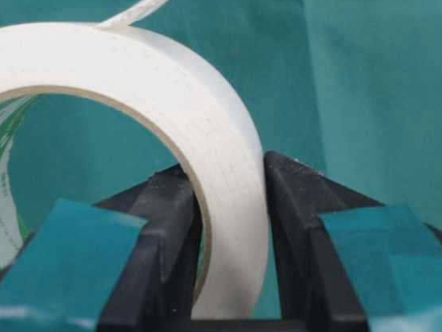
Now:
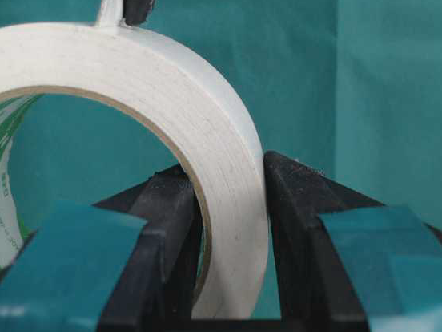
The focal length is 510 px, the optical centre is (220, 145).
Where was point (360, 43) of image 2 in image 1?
[333, 9]
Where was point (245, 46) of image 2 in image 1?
[201, 32]
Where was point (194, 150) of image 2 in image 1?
moved
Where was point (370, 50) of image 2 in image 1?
[345, 15]
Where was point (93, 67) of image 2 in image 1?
moved
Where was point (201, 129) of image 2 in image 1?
moved
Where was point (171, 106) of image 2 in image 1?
moved
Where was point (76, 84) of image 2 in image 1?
moved
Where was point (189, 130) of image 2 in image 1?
moved
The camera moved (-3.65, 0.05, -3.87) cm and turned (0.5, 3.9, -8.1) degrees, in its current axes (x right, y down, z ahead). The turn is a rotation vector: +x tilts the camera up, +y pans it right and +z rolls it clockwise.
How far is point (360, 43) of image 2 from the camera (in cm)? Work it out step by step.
In image 1: (333, 9)
Lens distortion: small
Corrected for the turn = (333, 9) rotated by (-0.5, -3.9, 8.1) degrees = (314, 30)
Disparity in x = 314 - 360 = -46 px
Pixels from centre = 314 - 220 = 94 px
Depth = (focal length × move right - pixels from centre × move ahead) / disparity = (510 × (-3.65) - 94 × (-3.87)) / (-46) = (-1861.5 - (-363.78)) / (-46) = -1497.72 / (-46) = 32.6 cm
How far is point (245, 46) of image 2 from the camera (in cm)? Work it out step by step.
In image 1: (201, 32)
Lens distortion: small
Corrected for the turn = (201, 32) rotated by (-0.5, -3.9, 8.1) degrees = (182, 32)
Disparity in x = 182 - 245 = -63 px
Pixels from centre = 182 - 220 = -38 px
Depth = (focal length × move right - pixels from centre × move ahead) / disparity = (510 × (-3.65) - (-38) × (-3.87)) / (-63) = (-1861.5 - 147.06) / (-63) = -2008.56 / (-63) = 31.9 cm
